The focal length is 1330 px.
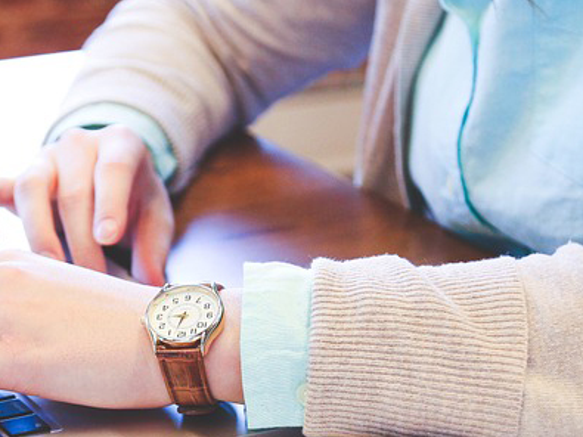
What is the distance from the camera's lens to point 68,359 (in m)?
0.66

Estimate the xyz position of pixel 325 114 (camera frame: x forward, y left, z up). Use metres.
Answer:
(2.84, -0.07, 0.22)

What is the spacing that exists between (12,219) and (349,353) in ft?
1.31

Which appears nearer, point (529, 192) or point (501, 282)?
point (501, 282)

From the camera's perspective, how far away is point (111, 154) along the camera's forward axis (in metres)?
0.93

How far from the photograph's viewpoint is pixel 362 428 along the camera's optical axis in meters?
0.64

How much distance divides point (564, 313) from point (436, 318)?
6 centimetres

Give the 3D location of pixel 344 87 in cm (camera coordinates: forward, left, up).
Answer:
(287, -11, 28)

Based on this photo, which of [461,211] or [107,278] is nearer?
[107,278]

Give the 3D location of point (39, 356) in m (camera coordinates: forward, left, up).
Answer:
(0.66, 0.13, -0.07)

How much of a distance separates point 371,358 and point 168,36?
0.56 metres

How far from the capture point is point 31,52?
8.17 ft

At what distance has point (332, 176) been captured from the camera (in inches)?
43.1

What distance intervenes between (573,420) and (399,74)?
49 centimetres

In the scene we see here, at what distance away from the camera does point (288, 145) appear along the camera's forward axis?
2.82 metres

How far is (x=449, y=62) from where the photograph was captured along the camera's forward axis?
3.43 feet

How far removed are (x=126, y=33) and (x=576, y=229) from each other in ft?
1.44

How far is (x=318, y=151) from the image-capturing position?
2872mm

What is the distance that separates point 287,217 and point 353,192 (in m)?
0.09

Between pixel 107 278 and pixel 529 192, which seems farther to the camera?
pixel 529 192

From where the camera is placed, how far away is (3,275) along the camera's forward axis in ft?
2.29
